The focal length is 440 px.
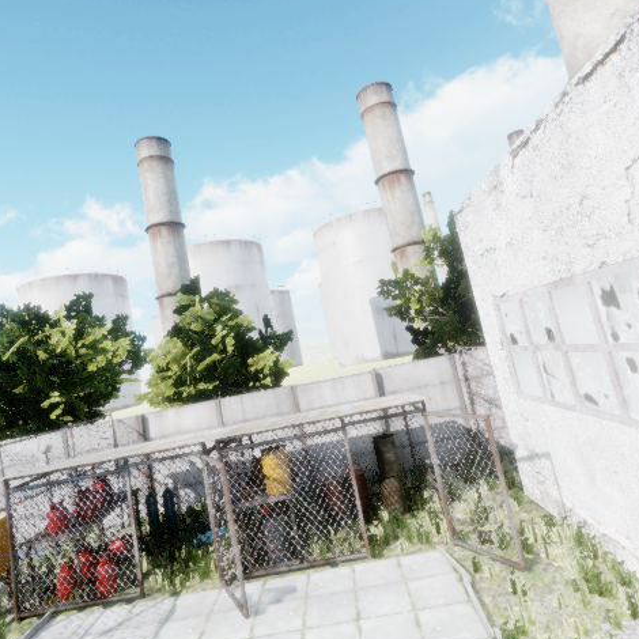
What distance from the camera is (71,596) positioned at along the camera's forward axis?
34.1ft

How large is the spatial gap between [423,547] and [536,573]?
8.09ft

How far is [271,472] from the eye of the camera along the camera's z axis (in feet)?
35.4

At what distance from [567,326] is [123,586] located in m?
13.4

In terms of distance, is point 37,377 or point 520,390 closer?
point 520,390

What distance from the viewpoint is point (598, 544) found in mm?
8757

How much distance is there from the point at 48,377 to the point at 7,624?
12.0 meters

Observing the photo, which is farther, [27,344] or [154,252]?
[154,252]

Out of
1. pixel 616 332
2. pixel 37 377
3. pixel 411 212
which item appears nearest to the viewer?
pixel 616 332

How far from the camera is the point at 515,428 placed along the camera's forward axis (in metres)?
11.9

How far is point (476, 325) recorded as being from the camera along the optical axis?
682 inches

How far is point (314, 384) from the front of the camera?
52.3ft

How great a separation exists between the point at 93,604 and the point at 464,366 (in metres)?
12.9

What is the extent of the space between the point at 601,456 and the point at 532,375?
14.2 feet

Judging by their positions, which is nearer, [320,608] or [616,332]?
[320,608]

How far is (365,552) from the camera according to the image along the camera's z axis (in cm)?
1032

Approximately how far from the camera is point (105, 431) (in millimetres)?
15539

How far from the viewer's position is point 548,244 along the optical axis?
8.19 meters

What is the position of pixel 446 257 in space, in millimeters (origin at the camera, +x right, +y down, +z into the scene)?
(5586, -2826, 19452)

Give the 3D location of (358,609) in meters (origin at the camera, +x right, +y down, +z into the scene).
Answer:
(0.68, 5.32, 8.51)

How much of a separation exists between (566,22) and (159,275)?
58286 millimetres

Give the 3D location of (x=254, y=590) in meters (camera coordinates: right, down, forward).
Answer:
(-1.44, 5.83, 9.84)

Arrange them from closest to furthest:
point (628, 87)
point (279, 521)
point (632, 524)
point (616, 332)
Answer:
point (628, 87) < point (632, 524) < point (279, 521) < point (616, 332)
